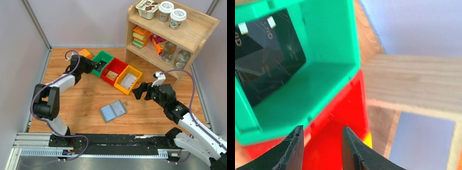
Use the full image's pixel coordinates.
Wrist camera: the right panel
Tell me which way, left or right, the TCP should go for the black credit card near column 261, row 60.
I'd say left.
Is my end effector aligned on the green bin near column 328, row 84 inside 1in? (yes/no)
No
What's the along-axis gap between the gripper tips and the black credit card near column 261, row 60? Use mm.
The black credit card near column 261, row 60: 115mm.
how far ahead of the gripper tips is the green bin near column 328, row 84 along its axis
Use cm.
10cm or so.
